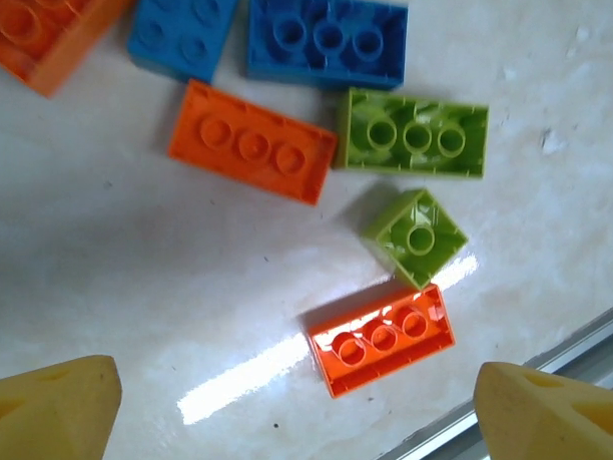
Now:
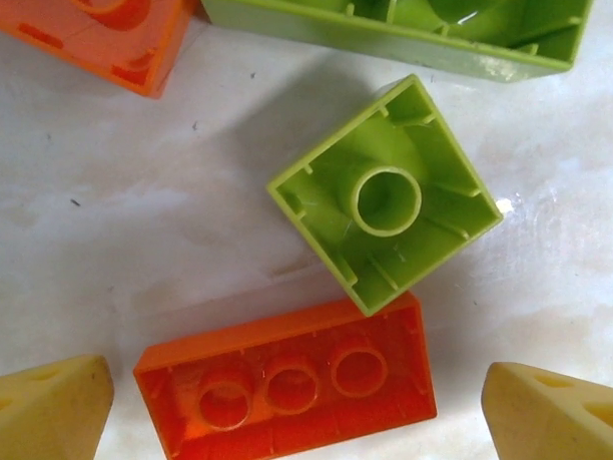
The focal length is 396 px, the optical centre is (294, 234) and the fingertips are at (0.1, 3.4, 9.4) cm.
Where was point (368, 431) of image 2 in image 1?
[423, 356]
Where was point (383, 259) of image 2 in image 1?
[420, 266]
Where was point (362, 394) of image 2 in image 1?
[418, 337]
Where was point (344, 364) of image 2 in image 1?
[407, 322]
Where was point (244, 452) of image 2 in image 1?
[364, 377]
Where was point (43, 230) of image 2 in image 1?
[250, 275]
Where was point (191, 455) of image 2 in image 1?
[337, 384]
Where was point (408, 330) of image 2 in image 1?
[435, 301]
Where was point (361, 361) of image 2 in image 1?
[415, 320]
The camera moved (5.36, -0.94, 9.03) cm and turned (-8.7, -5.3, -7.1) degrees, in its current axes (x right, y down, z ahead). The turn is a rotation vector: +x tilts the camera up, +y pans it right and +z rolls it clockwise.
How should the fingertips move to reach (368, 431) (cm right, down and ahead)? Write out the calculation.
Same point in image 1: (423, 356)
Lens distortion: small
With the camera's turn undone = (423, 356) rotated by (8.7, 5.3, 7.1) degrees = (447, 313)
Disparity in y = 313 - 431 = -118 px
Pixels from centre = 313 - 234 = 79 px
Depth = (focal length * move down - pixels from centre * move ahead) / disparity = (396 * (-0.94) - 79 * 9.03) / (-118) = (-372.24 - 713.37) / (-118) = -1085.61 / (-118) = 9.2 cm
Right of the camera = (x - centre x) * depth / focal length = (368 - 294) * 9.2 / 396 = 1.7 cm
Down from the camera = (y - centre y) * depth / focal length = (431 - 234) * 9.2 / 396 = 4.6 cm
Offset = (right, down, depth) - fingertips = (1.7, 4.6, 9.2) - (0.1, 3.4, 9.4) = (1.6, 1.2, -0.2) cm
Is that point where the fingertips would close? yes
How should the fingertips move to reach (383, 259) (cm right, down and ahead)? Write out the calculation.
Same point in image 1: (420, 266)
Lens distortion: small
With the camera's turn undone = (420, 266) rotated by (8.7, 5.3, 7.1) degrees = (460, 224)
Disparity in x = 460 - 383 = 77 px
Pixels from centre = 460 - 294 = 166 px
Depth = (focal length * move right - pixels from centre * move ahead) / disparity = (396 * 5.36 - 166 * 9.03) / 77 = (2122.56 - 1498.98) / 77 = 623.58 / 77 = 8.1 cm
Right of the camera = (x - centre x) * depth / focal length = (383 - 294) * 8.1 / 396 = 1.8 cm
Down from the camera = (y - centre y) * depth / focal length = (259 - 234) * 8.1 / 396 = 0.5 cm
Offset = (right, down, depth) - fingertips = (1.8, 0.5, 8.1) - (0.1, 3.4, 9.4) = (1.7, -2.9, -1.3) cm
Is that point where the fingertips would close? no
